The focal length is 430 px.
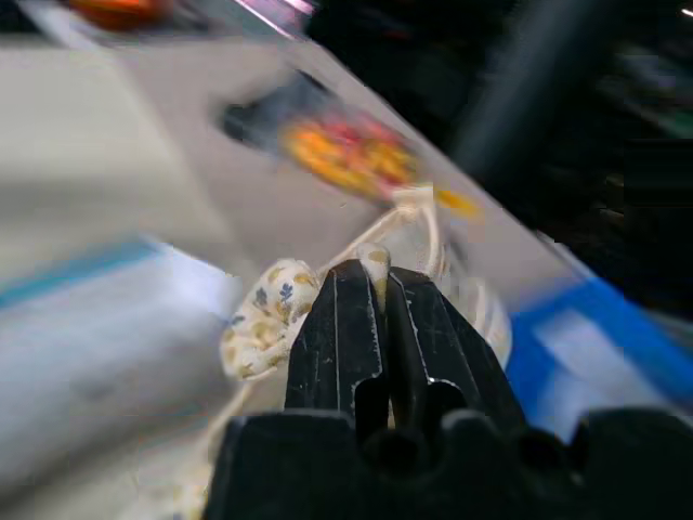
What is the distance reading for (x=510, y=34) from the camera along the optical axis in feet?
2.804

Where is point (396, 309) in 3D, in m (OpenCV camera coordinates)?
(0.010, 0.009, 0.077)

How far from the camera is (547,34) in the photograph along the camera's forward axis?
80.1cm

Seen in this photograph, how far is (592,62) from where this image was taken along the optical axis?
0.849 meters

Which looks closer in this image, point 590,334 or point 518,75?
point 590,334

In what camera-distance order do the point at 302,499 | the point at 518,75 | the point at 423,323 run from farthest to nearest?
the point at 518,75, the point at 423,323, the point at 302,499

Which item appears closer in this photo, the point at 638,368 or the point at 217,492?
the point at 217,492

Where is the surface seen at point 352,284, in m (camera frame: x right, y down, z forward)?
(0.002, 0.005, 0.081)

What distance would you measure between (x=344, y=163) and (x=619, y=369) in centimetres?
35.3

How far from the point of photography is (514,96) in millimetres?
828

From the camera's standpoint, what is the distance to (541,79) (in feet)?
2.740

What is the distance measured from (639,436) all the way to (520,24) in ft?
3.108

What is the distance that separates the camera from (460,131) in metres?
0.860

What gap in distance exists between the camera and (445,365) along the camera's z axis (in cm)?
6.3

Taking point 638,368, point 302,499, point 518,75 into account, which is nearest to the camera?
point 302,499

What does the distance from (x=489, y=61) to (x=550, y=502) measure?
3.217 feet

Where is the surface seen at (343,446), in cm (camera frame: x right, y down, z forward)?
(0.0, 2.4, 5.4)

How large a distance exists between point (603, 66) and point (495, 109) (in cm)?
25.4

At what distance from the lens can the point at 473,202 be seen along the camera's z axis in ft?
2.127

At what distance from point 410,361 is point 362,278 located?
0.071 feet

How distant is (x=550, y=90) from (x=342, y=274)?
36.75 inches

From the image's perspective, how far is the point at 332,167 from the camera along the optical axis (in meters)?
0.477

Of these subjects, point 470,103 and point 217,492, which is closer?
point 217,492
